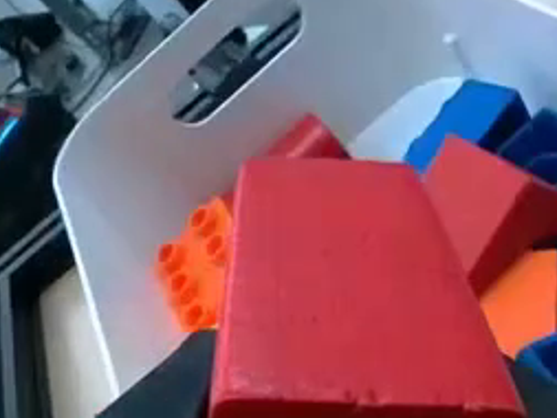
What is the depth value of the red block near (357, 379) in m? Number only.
0.073

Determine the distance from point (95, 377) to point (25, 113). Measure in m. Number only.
1.733

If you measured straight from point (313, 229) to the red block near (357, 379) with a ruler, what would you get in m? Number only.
0.033

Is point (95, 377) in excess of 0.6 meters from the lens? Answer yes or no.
no

